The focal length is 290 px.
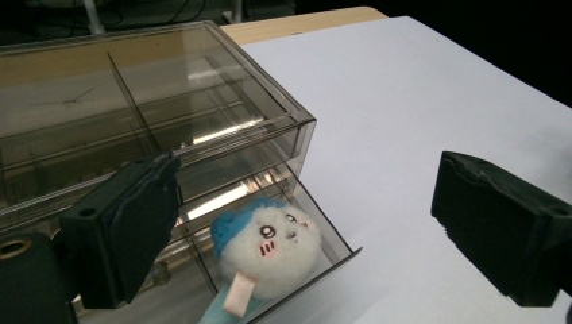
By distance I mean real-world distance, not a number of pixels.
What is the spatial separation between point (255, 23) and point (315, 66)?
0.533 ft

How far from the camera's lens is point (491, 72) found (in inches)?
18.99

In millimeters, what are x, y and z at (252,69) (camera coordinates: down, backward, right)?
(-62, -196, -22)

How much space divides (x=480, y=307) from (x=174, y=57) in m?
0.301

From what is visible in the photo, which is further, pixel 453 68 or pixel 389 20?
pixel 389 20

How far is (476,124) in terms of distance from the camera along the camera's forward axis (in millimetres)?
374

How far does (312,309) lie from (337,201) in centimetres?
9.4

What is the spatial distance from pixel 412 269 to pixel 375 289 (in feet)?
0.124

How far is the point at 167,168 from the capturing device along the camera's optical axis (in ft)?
0.278

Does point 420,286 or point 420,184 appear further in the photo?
point 420,184

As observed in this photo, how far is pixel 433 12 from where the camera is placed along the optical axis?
783 millimetres

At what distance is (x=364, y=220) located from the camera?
0.252 meters

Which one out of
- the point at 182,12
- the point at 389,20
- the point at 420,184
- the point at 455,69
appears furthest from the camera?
the point at 182,12

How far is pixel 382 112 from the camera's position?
0.357m

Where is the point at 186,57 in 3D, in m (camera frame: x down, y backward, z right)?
(-0.083, -0.232, -0.079)

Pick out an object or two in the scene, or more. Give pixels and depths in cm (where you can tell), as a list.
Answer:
- small white plush toy (270, 249): 14.6 cm
- smoky plastic organiser box (135, 107)

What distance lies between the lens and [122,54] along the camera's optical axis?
0.209 metres

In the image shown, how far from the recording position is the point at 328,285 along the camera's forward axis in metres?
0.211
